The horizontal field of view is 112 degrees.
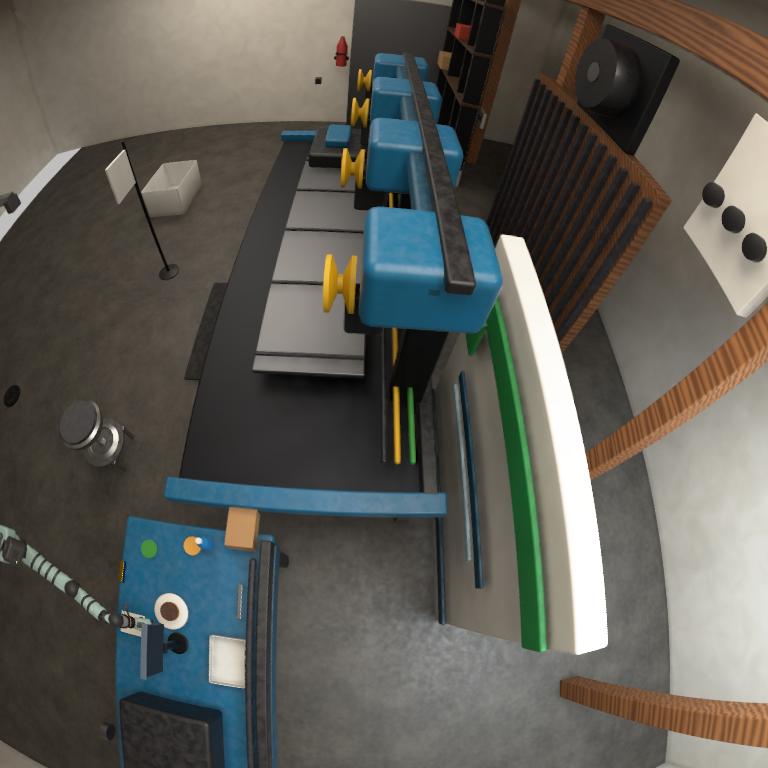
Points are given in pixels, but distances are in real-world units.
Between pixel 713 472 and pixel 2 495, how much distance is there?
660.8cm

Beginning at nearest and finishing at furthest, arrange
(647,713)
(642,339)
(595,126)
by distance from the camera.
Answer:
(647,713)
(595,126)
(642,339)

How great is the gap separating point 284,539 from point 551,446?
2245 mm

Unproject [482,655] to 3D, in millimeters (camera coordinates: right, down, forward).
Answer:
(755, 2081, 2438)

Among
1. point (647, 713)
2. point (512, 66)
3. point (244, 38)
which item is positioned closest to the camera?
point (647, 713)

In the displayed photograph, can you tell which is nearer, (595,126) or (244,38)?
(595,126)

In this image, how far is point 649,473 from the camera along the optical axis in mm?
3303

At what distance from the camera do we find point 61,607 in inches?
83.95

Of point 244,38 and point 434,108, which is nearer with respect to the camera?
point 434,108

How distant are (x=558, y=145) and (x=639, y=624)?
14.374 ft

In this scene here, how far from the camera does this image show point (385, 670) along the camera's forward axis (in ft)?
7.677

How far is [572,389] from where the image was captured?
3734 millimetres

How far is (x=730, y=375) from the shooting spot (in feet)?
4.403

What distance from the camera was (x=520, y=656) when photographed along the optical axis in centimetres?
243.8

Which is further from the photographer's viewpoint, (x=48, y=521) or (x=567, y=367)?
(x=567, y=367)

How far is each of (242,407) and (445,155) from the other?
1873 mm

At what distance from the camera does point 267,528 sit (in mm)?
2795

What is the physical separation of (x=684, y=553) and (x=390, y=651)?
2.742m

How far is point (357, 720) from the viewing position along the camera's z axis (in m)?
2.113

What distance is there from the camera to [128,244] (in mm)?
4195

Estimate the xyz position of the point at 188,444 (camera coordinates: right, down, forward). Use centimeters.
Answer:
(-119.2, 36.9, 216.8)

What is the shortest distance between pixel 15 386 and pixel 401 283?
14.950 feet

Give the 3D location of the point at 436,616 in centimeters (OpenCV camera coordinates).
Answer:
(38.8, 171.9, 253.0)
